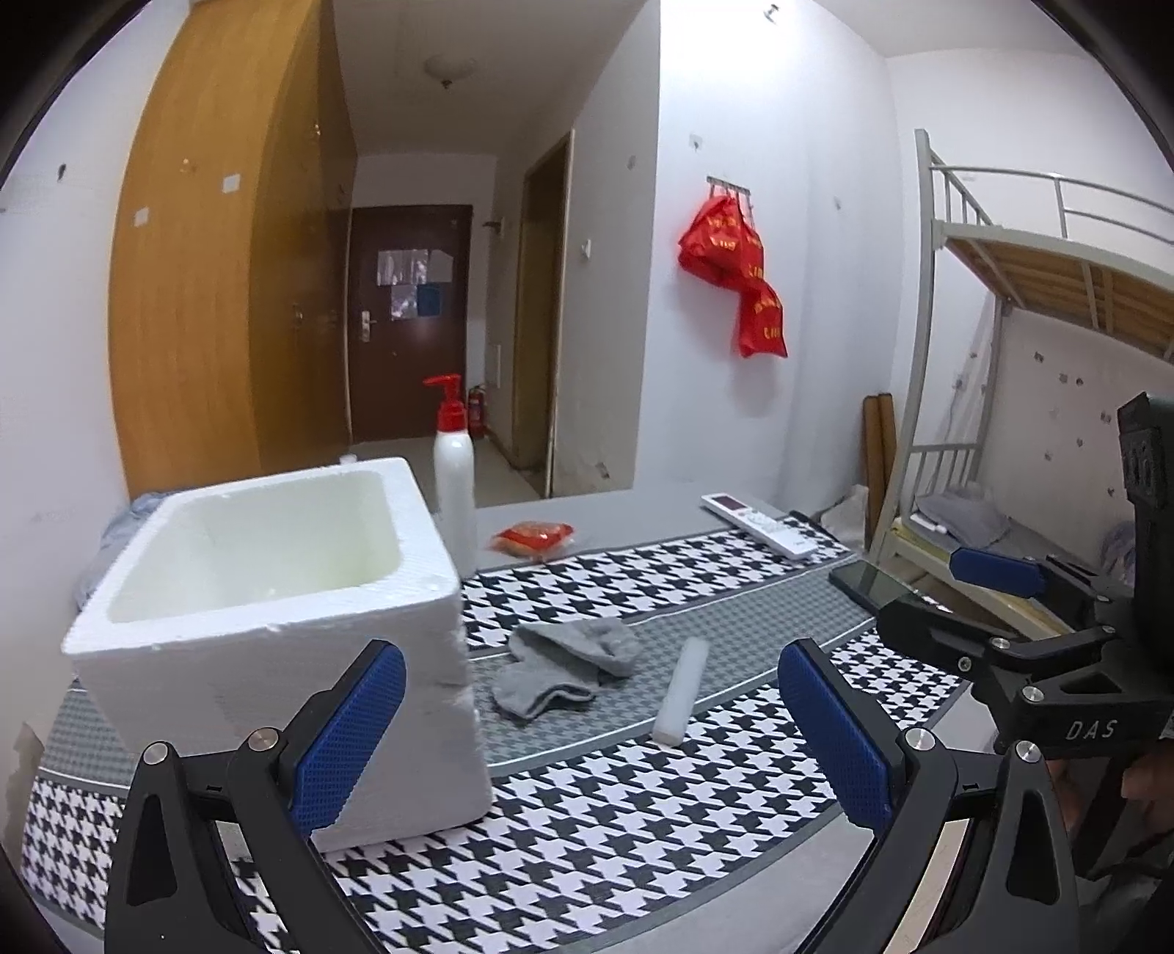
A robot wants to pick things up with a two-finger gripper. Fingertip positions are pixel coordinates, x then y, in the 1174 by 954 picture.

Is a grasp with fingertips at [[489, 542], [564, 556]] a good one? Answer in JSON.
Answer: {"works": true}

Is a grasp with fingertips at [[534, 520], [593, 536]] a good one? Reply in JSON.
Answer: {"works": false, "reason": "misses"}

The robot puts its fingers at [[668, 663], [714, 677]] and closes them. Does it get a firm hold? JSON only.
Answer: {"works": true}

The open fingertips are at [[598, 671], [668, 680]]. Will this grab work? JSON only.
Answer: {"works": false, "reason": "finger_hits_object"}

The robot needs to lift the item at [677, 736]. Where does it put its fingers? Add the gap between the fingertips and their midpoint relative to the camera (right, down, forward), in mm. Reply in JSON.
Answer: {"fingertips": [[655, 682], [711, 696]], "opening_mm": 44, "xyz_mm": [69, 134, 314]}

